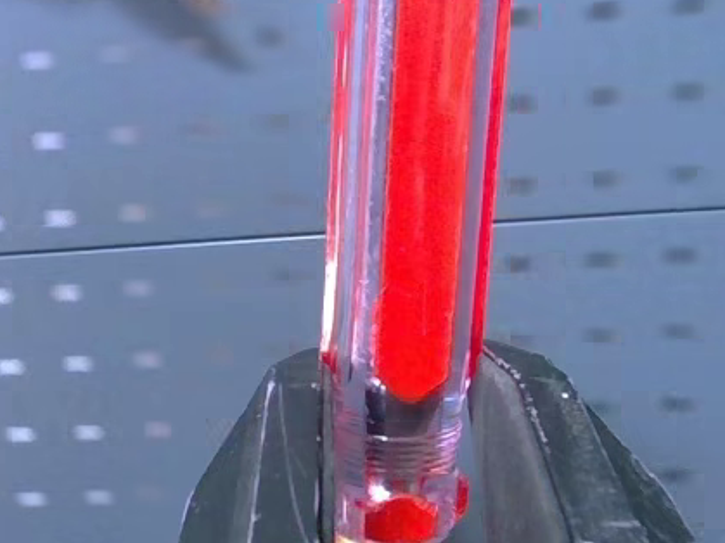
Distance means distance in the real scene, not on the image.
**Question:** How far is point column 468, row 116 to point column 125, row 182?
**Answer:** A straight line from point column 468, row 116 to point column 125, row 182 would be 15.2 cm long.

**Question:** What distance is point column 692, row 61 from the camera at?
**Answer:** The estimated depth of point column 692, row 61 from the camera is 20.2 cm.

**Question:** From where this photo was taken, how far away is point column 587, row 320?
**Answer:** Looking through the camera, point column 587, row 320 is about 21.6 cm away.

